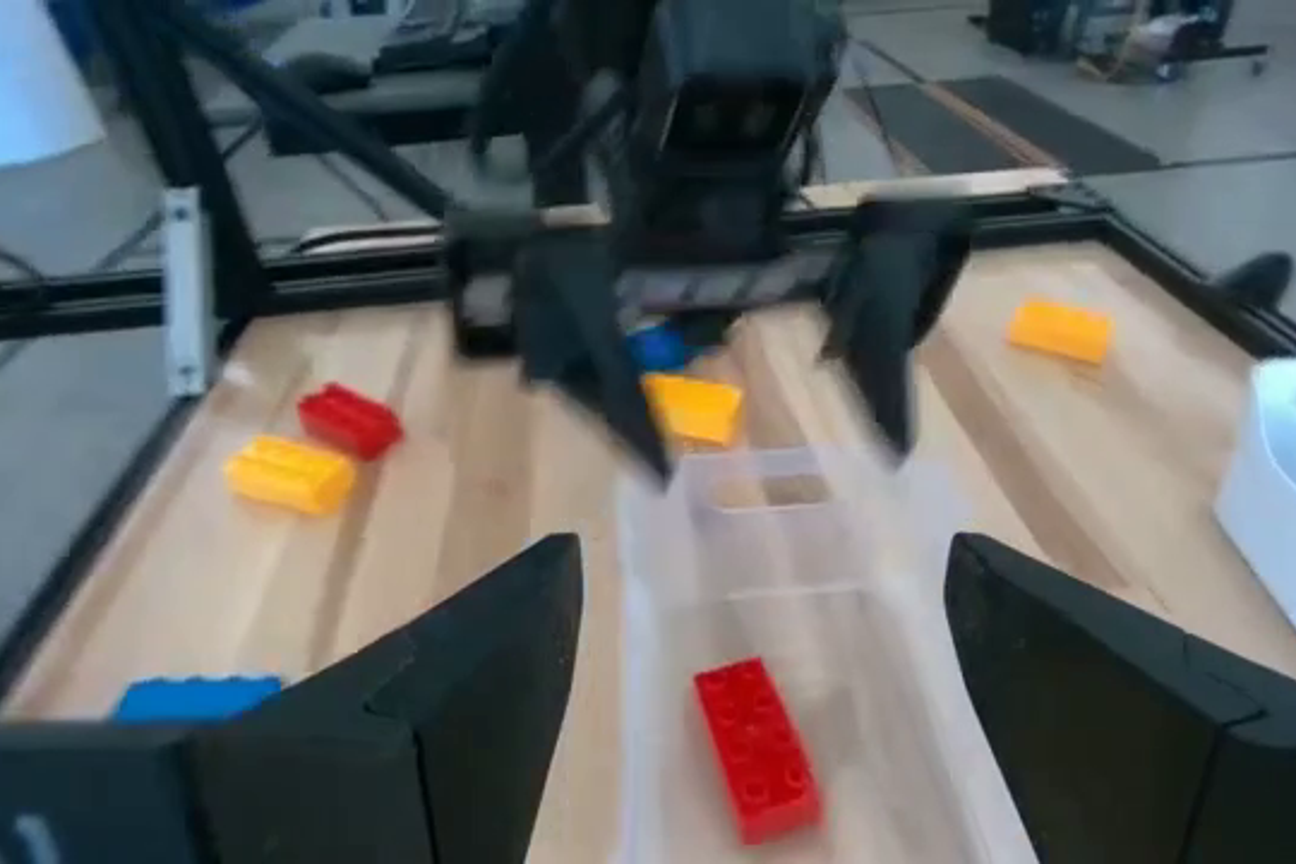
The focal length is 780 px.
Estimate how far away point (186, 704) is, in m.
0.306
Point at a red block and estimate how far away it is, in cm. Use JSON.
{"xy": [762, 757], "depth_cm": 28.8}
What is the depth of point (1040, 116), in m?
3.934
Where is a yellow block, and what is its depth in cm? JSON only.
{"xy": [282, 471], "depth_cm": 44.0}
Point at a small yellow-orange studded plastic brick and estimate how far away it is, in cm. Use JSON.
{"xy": [1054, 327], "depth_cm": 53.6}
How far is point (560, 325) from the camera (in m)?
0.240
